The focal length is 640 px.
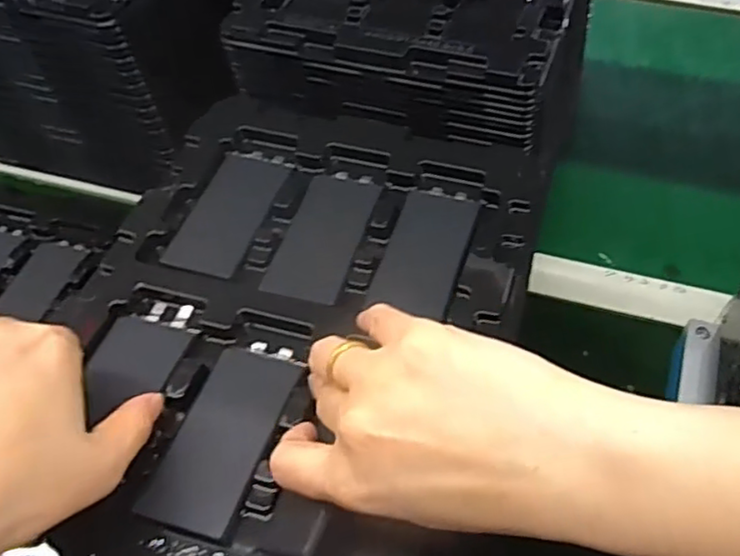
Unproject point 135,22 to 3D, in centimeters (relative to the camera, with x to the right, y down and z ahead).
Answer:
(-16.8, -18.8, 50.4)

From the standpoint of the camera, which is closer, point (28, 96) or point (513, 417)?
point (513, 417)

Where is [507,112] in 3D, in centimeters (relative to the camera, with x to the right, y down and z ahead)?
(8.9, -10.6, 40.2)

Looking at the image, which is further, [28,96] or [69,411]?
[28,96]

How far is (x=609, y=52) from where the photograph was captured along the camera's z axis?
2.193 feet

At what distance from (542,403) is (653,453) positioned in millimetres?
36

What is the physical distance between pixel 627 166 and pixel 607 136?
4.1 cm

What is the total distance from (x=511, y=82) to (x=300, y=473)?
26.0 centimetres

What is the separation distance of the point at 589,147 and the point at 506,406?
0.477 meters

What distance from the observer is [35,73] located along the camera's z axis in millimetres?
525

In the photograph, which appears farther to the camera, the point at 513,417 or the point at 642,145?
the point at 642,145

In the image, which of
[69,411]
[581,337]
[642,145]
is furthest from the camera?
[642,145]

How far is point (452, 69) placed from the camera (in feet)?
1.287

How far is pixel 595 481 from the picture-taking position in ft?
0.618

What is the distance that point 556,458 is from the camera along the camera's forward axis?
194mm

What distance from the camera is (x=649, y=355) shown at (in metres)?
0.458

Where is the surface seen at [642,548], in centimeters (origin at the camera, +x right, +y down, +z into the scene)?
(8.2, 8.1, 18.4)

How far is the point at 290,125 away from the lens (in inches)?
16.46

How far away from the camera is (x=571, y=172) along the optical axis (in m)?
0.595

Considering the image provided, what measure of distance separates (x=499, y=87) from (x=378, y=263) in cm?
13.8

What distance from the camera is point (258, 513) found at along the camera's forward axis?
28.8 cm

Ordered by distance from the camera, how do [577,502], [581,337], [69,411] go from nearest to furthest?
[577,502]
[69,411]
[581,337]

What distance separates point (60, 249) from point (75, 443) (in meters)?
0.355
